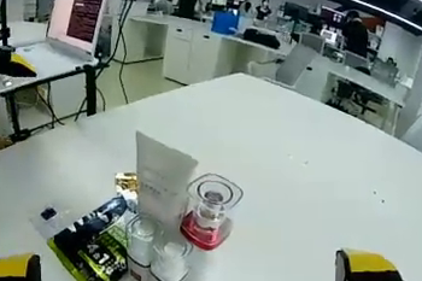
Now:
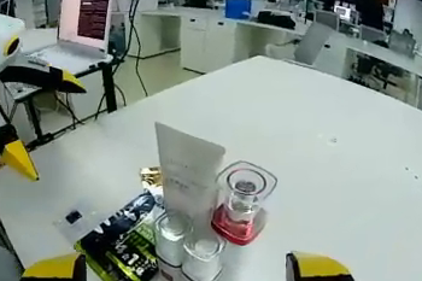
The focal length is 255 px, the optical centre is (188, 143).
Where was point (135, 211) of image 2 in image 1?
[108, 213]
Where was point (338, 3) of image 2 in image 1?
[325, 26]
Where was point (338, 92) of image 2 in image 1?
[314, 115]
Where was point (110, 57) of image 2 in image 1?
[96, 60]
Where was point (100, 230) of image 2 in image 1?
[73, 229]
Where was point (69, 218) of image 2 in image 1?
[44, 215]
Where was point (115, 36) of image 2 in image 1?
[102, 39]
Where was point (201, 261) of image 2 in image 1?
[169, 262]
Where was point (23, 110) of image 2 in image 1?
[3, 103]
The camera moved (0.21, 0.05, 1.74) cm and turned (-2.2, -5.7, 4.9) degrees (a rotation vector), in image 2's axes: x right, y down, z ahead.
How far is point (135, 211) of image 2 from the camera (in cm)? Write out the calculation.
In image 1: (108, 213)
Lens distortion: too large to triangulate
Depth: about 35.4 cm
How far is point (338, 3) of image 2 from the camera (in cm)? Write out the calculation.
In image 1: (325, 26)
Lens distortion: too large to triangulate
Depth: about 359.7 cm
